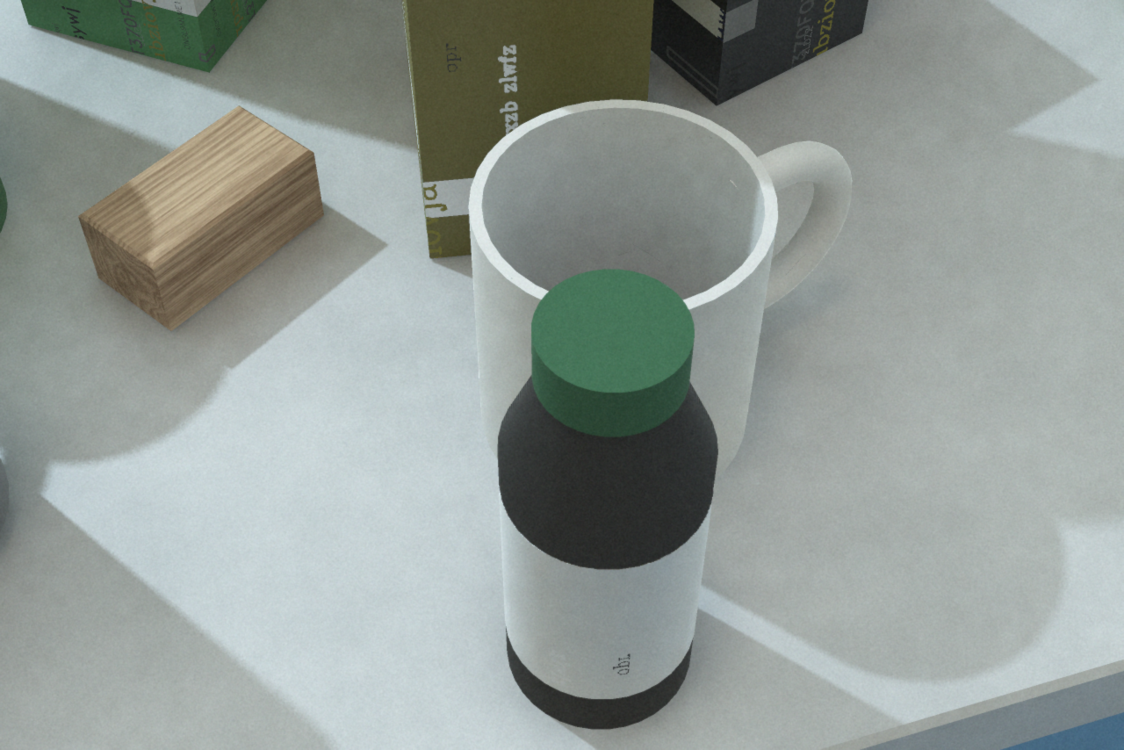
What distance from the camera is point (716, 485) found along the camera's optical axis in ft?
1.337

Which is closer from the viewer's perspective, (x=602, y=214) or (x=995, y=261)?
(x=602, y=214)

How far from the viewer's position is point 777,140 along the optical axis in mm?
491

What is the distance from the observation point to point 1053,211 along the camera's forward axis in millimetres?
471

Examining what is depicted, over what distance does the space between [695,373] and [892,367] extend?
0.301ft

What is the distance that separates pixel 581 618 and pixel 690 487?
0.137 ft

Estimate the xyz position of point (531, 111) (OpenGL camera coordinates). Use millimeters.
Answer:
(-8, 70, -418)

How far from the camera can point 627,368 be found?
11.09 inches

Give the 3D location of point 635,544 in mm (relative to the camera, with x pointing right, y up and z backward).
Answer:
(14, -33, -304)

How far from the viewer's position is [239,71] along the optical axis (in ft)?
1.675

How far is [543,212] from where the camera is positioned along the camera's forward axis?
1.327 feet

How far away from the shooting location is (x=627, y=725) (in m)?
0.364

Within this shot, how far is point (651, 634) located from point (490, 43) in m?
0.158

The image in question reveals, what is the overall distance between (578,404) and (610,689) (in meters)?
0.092

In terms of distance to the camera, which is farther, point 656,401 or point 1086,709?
point 1086,709

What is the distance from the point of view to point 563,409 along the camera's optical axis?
287 millimetres

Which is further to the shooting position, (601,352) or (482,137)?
(482,137)
